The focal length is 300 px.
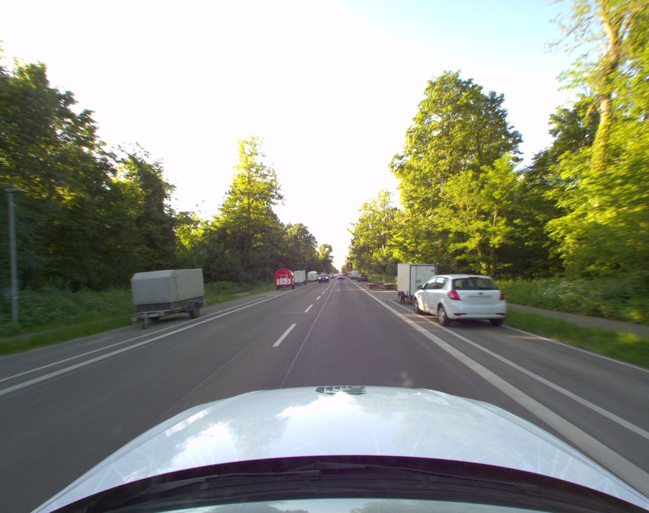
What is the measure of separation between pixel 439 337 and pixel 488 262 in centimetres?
2107

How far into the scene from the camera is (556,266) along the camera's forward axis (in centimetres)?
2410

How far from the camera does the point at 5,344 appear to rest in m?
8.05

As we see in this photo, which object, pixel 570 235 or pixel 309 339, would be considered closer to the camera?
pixel 309 339

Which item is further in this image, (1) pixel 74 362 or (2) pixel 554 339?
(2) pixel 554 339

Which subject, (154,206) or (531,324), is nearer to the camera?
(531,324)

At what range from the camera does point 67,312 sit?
13996mm

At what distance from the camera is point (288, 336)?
24.4ft

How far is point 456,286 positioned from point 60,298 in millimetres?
18088

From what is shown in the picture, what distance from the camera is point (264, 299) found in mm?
20905

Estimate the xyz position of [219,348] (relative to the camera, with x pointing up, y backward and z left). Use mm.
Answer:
(-2005, -6710, 2317)

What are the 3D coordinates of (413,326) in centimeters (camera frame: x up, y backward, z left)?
(-200, -852, -258)

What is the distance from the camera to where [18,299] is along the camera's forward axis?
13.6 meters

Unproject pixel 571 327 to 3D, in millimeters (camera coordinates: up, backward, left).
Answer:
(-1831, -7601, -6474)

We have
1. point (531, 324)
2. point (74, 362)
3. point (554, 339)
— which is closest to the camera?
point (74, 362)

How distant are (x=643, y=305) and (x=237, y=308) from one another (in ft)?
51.8

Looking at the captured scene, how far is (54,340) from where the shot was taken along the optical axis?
29.3 ft

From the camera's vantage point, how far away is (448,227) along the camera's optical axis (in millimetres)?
25568

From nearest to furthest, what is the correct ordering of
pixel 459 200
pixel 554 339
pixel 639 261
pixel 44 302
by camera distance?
pixel 554 339 → pixel 639 261 → pixel 44 302 → pixel 459 200

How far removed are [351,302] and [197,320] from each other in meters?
7.65

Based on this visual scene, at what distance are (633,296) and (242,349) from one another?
11.4 metres

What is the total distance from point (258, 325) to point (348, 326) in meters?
2.87

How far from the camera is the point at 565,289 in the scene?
12.1 metres
